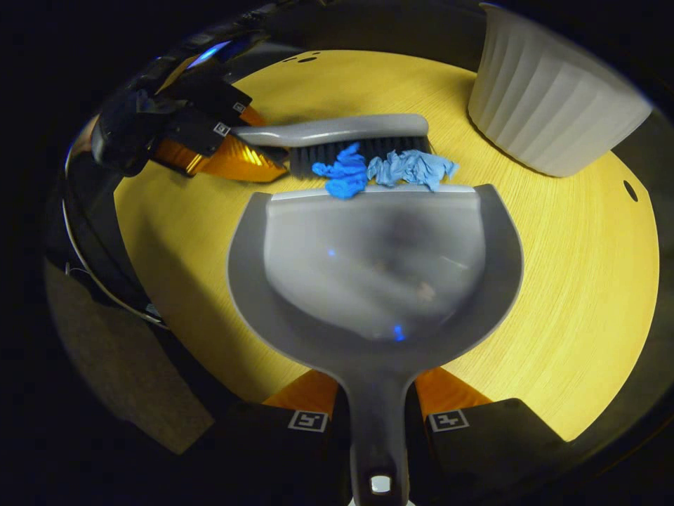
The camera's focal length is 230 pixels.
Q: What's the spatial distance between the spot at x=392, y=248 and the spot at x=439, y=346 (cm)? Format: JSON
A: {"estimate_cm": 8.6}
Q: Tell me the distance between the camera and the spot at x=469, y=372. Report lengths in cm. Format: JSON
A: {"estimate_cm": 13.2}
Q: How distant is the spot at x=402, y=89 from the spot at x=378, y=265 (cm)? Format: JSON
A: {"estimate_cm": 30.5}
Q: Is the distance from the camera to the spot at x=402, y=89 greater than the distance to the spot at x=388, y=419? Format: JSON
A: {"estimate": true}
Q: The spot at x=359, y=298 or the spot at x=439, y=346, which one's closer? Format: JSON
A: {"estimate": "spot at x=439, y=346"}
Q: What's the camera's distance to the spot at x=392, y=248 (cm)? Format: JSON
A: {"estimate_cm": 16.3}
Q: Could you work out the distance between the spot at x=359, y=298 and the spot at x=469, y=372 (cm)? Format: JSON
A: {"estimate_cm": 11.6}
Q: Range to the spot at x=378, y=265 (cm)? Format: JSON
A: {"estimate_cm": 16.2}
